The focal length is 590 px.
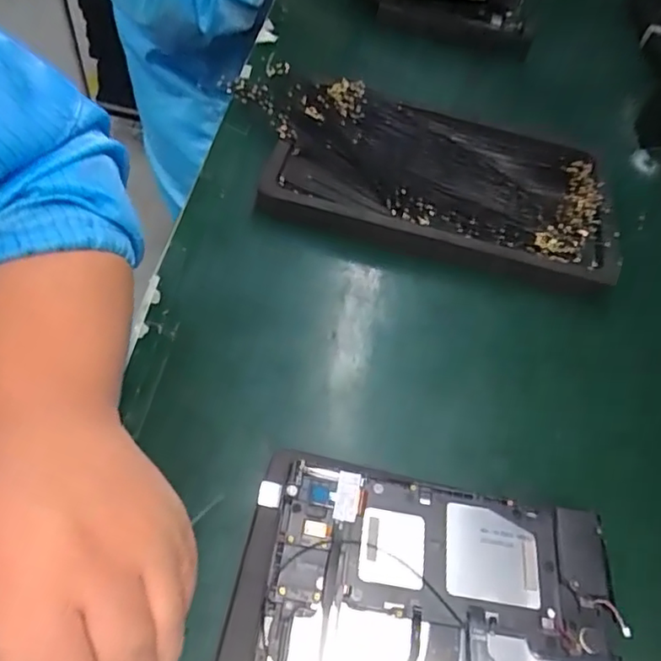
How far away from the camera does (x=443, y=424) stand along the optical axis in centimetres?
32.2

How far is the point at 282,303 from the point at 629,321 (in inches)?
8.33

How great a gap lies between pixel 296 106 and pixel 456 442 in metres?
0.289

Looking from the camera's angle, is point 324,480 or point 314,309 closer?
point 324,480

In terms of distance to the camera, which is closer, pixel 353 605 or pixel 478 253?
pixel 353 605

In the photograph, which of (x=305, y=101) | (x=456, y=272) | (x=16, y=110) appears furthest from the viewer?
(x=305, y=101)

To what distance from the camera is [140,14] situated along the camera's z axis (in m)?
0.701

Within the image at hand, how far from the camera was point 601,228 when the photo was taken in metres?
0.418

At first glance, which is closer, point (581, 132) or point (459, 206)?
point (459, 206)

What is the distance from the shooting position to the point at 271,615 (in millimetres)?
240

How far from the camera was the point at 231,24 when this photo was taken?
2.280 ft

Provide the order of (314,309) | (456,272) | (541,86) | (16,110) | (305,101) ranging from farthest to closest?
(541,86)
(305,101)
(456,272)
(314,309)
(16,110)

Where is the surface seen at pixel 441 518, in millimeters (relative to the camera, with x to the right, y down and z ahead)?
(51, 87, 273)

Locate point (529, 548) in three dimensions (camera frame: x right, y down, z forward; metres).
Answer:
(0.091, 0.099, 0.269)

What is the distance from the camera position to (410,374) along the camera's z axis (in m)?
0.338

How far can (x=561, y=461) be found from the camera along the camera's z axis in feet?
1.035

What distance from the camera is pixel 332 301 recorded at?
37.0cm

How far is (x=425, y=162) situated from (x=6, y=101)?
0.293 m

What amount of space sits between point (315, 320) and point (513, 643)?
195 mm

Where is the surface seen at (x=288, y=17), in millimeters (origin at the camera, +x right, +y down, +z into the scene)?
(-44, -334, 629)

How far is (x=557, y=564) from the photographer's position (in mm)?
265

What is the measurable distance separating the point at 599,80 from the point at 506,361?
1.193 ft

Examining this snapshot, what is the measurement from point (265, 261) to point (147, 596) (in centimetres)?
23.5
